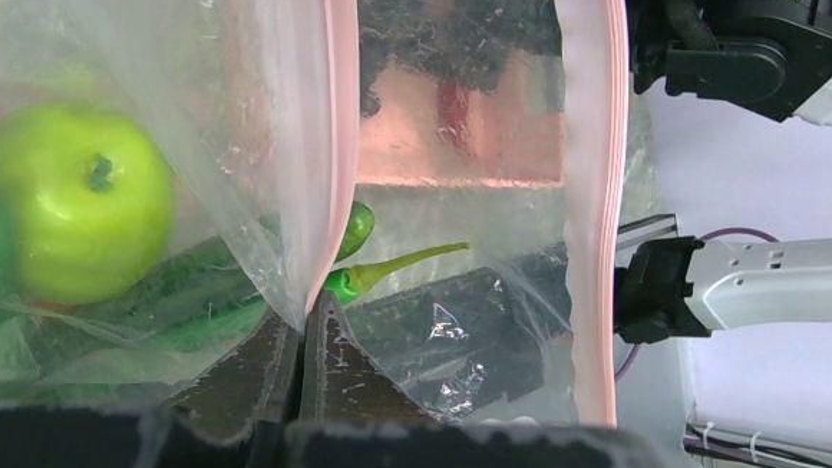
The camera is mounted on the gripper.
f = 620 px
[request] How wide do my fingers need to spread to hold the round green apple at x=83, y=172? In centimetres, please.
[reply] 5.7cm
